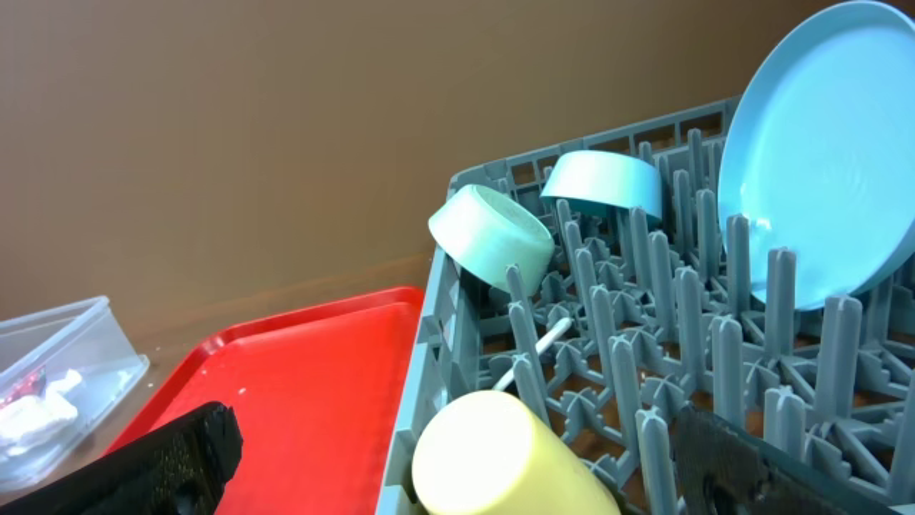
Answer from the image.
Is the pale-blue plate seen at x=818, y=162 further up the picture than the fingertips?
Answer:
Yes.
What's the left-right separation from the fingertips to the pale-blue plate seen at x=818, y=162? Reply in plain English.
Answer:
246 mm to the right to line up with the pale-blue plate seen at x=818, y=162.
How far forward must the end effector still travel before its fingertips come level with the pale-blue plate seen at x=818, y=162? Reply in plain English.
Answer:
240 mm along the approach axis.
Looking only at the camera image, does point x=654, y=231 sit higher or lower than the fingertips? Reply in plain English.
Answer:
Point x=654, y=231 is higher in the camera image.
